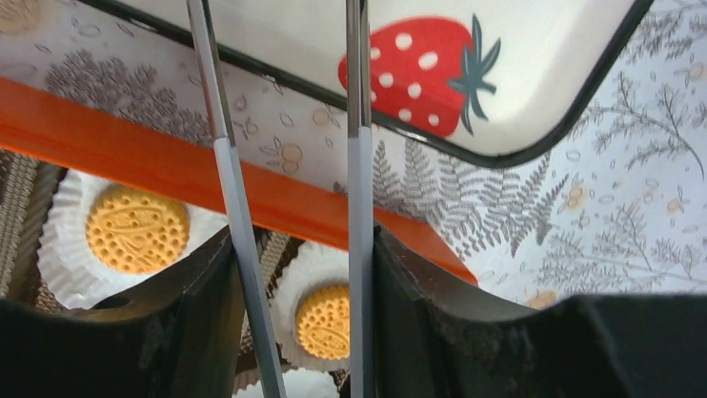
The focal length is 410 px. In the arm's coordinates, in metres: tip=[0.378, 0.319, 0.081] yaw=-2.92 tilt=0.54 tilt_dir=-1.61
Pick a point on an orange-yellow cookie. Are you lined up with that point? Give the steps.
Orange-yellow cookie: at (135, 230)
Where the gripper would land: (285, 160)
Error right in the image ≈ -0.075 m
Error up in the image ≈ -0.025 m
Image right, in the arm's axes = (cos(yaw), sin(yaw)) = (cos(-2.92), sin(-2.92)) = (-0.976, -0.220)
Image up, in the arm's axes = (-sin(yaw), cos(yaw)) = (0.220, -0.976)
Move = error right × image right + error up × image up = -0.075 × (-0.976, -0.220) + (-0.025) × (0.220, -0.976) = (0.068, 0.041) m
Target = tip + move = (0.378, 0.319) + (0.068, 0.041) = (0.446, 0.360) m
Length of the move = √(0.068² + 0.041²) = 0.079 m
Lined up (within 0.02 m)? 0.079 ≥ 0.02, so no
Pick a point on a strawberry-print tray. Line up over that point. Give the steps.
Strawberry-print tray: at (506, 16)
Where the gripper would land: (285, 160)
Error right in the image ≈ 0.112 m
Error up in the image ≈ 0.069 m
Image right, in the arm's axes = (cos(yaw), sin(yaw)) = (cos(-2.92), sin(-2.92)) = (-0.976, -0.220)
Image up, in the arm's axes = (-sin(yaw), cos(yaw)) = (0.220, -0.976)
Move = error right × image right + error up × image up = 0.112 × (-0.976, -0.220) + 0.069 × (0.220, -0.976) = (-0.094, -0.092) m
Target = tip + move = (0.378, 0.319) + (-0.094, -0.092) = (0.284, 0.227) m
Length of the move = √((-0.094)² + (-0.092)²) = 0.132 m
Lined up already (within 0.02 m)? 0.132 ≥ 0.02, so no
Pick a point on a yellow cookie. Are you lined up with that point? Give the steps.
Yellow cookie: at (324, 319)
Where the gripper would land: (285, 160)
Error right in the image ≈ 0.019 m
Error up in the image ≈ -0.094 m
Image right, in the arm's axes = (cos(yaw), sin(yaw)) = (cos(-2.92), sin(-2.92)) = (-0.976, -0.220)
Image up, in the arm's axes = (-sin(yaw), cos(yaw)) = (0.220, -0.976)
Move = error right × image right + error up × image up = 0.019 × (-0.976, -0.220) + (-0.094) × (0.220, -0.976) = (-0.039, 0.088) m
Target = tip + move = (0.378, 0.319) + (-0.039, 0.088) = (0.339, 0.407) m
Length of the move = √((-0.039)² + 0.088²) = 0.096 m
Lined up (within 0.02 m)? 0.096 ≥ 0.02, so no
